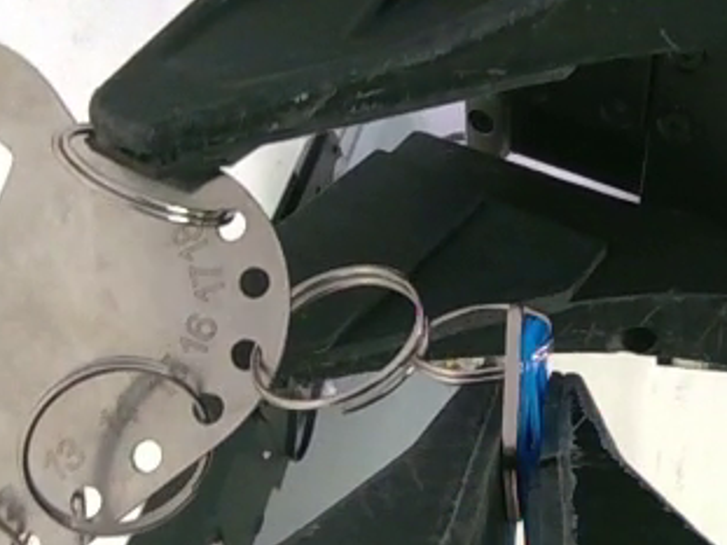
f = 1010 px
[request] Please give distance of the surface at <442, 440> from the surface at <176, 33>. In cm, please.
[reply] 7.1 cm.
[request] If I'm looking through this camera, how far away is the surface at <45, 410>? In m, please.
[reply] 0.150 m.
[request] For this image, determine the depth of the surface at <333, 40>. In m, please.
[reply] 0.142 m.
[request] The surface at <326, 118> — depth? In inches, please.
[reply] 5.5 in.
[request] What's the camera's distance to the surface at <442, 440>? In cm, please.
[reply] 11.0 cm.
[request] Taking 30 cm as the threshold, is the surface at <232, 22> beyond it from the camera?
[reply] No.
